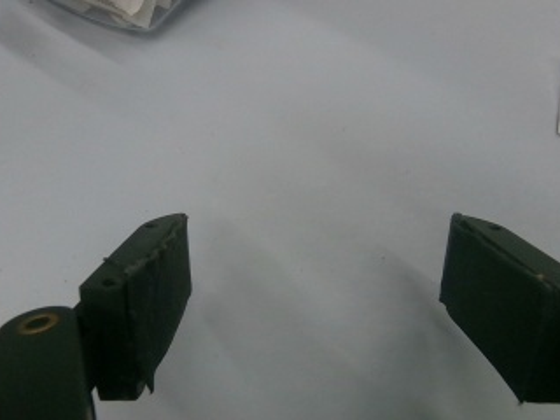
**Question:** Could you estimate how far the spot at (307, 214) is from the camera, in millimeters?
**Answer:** Estimated at 125mm.

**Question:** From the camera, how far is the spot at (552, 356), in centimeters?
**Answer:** Roughly 6.6cm.

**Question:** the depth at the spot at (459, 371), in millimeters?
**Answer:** The spot at (459, 371) sits about 102mm away.

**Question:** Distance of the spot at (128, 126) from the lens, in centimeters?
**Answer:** Looks like 14.3cm.

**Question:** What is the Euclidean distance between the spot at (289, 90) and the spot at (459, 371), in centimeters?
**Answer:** 11.3cm

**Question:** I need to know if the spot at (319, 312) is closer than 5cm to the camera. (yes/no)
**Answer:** no

